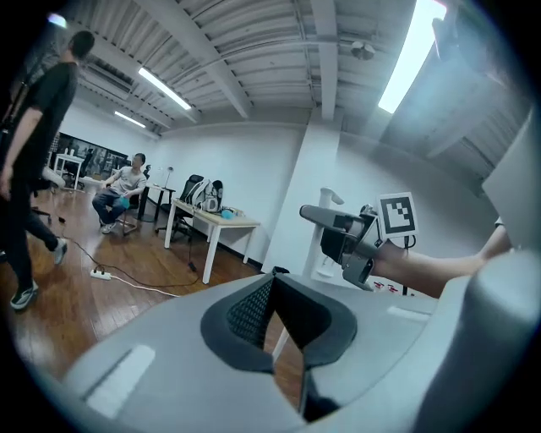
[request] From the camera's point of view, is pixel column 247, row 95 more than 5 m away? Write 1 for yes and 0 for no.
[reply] 0
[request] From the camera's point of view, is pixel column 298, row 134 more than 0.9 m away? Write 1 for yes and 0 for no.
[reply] 1
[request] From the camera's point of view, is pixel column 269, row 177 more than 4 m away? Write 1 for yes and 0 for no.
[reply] 0
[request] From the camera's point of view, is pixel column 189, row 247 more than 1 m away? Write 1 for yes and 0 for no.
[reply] 1
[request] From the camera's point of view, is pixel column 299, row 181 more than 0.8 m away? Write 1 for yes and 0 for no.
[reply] 1
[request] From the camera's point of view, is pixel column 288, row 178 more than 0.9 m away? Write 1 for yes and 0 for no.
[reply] 1
